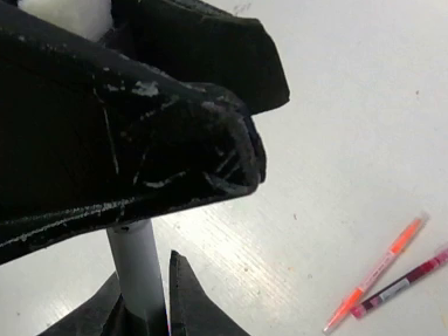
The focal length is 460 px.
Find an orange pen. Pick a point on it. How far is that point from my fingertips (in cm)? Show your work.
Where the fingertips would meet: at (155, 265), depth ≈ 14.9 cm
Orange pen: at (418, 223), depth ≈ 44.3 cm
Forward = object depth − fingertip depth = 44.3 − 14.9 = 29.4 cm
Right of the fingertips ≈ 24.5 cm
Down from the fingertips ≈ -0.4 cm
Straight-line distance = √(forward² + right² + down²) = √(29.4² + 24.5² + (-0.4)²) = 38.3 cm
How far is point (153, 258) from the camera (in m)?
0.103
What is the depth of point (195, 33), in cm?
6.7
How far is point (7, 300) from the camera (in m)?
0.531
